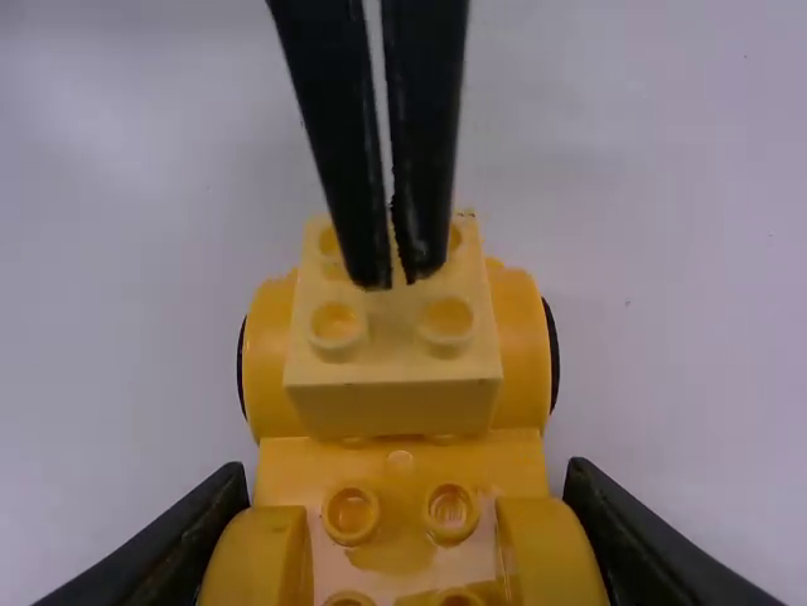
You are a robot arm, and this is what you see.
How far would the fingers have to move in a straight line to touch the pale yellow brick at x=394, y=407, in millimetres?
Approx. 26mm
